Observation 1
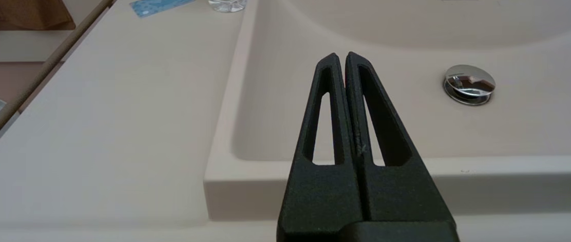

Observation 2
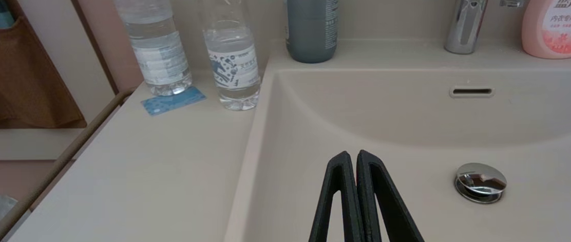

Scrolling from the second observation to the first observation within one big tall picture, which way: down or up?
down
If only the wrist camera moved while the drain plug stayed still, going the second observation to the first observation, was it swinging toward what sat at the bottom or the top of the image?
the bottom
